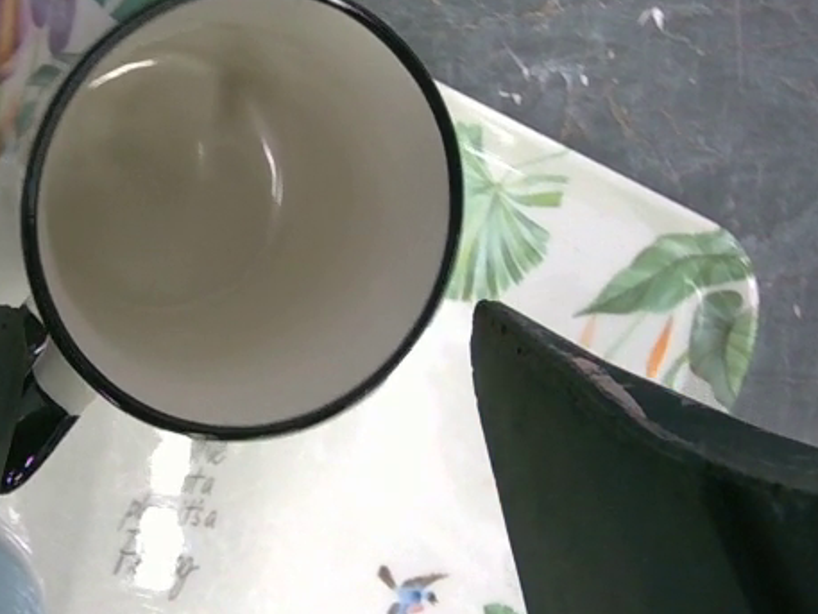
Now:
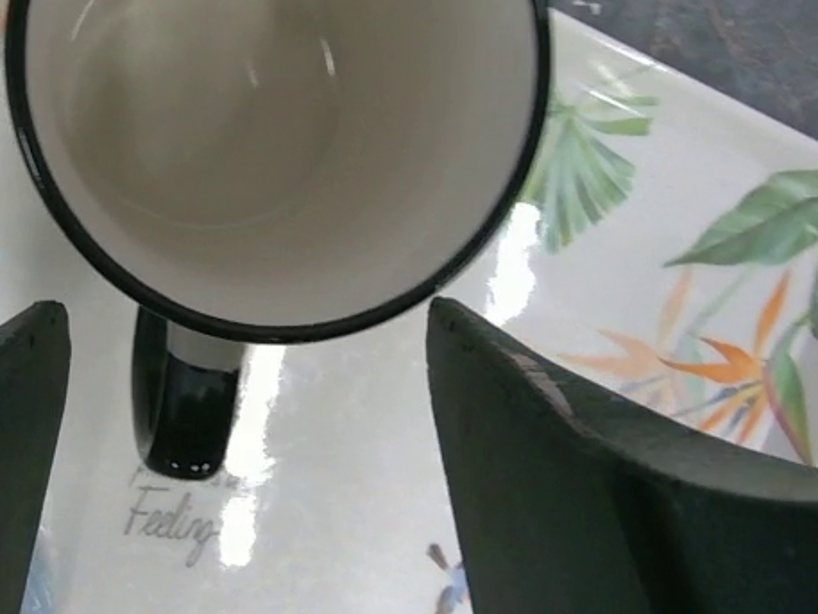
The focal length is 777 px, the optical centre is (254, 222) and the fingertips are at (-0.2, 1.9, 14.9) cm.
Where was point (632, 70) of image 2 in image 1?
[546, 154]
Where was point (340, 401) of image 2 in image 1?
[304, 445]
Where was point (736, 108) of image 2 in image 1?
[628, 184]
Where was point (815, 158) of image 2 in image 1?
[690, 224]
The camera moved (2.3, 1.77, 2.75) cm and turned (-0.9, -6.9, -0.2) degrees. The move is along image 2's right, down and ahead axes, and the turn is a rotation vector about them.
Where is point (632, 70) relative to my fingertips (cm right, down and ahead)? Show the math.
Same point in image 1: (546, 154)
Lens distortion: small
Without the rotation = (546, 154) rotated by (0.9, 6.9, 0.2) degrees = (659, 139)
Disparity in y = 139 - 70 = 69 px
Pixels from centre = 139 - 222 = -83 px
Depth = (focal length * move down - pixels from centre * move ahead) / disparity = (777 * 1.77 - (-83) * 2.75) / 69 = (1375.29 - (-228.25)) / 69 = 1603.54 / 69 = 23.2 cm
Right of the camera ≈ 11.5 cm
Down from the camera ≈ -4.6 cm
From the fingertips = (right, down, depth) - fingertips = (11.5, -4.6, 23.2) - (-0.2, 1.9, 14.9) = (11.7, -6.5, 8.3) cm
Between the fingers? no
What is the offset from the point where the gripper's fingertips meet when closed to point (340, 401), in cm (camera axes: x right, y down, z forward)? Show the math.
Same point in image 1: (304, 445)
Lens distortion: small
Without the rotation = (304, 445) rotated by (0.9, 6.9, 0.2) degrees = (398, 435)
Disparity in x = 398 - 340 = 58 px
Pixels from centre = 398 - 254 = 144 px
Depth = (focal length * move right - pixels from centre * move ahead) / disparity = (777 * 2.3 - 144 * 2.75) / 58 = (1787.1 - 396) / 58 = 1391.1 / 58 = 24.0 cm
Right of the camera = (x - centre x) * depth / focal length = (340 - 254) * 24.0 / 777 = 2.7 cm
Down from the camera = (y - centre y) * depth / focal length = (401 - 222) * 24.0 / 777 = 5.5 cm
From the fingertips = (right, down, depth) - fingertips = (2.7, 5.5, 24.0) - (-0.2, 1.9, 14.9) = (2.9, 3.6, 9.1) cm
Between the fingers? no
